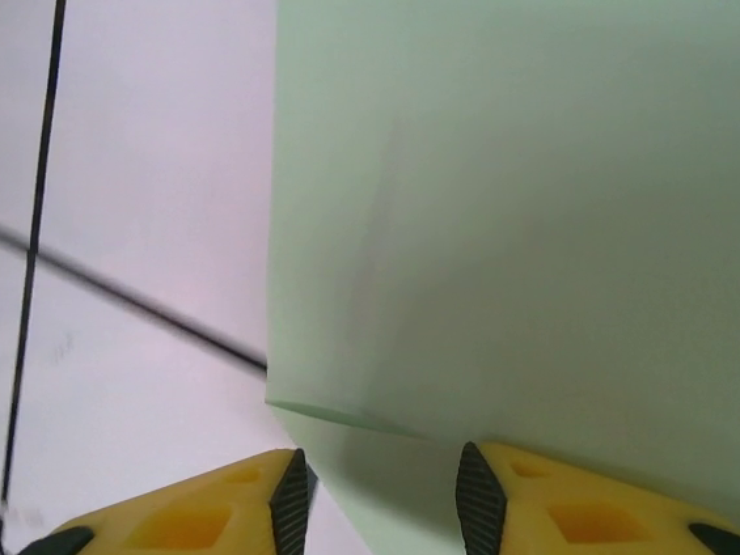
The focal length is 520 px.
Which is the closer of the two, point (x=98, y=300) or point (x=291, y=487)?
Point (x=291, y=487)

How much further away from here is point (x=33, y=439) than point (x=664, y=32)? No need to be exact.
3 inches

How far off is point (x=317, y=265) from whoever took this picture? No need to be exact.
4 inches

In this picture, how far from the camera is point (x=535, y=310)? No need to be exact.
3 inches

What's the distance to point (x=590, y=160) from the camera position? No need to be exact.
3 inches

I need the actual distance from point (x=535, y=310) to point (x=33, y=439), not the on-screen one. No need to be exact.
6 inches

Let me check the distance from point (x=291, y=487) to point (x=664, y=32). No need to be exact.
3 inches

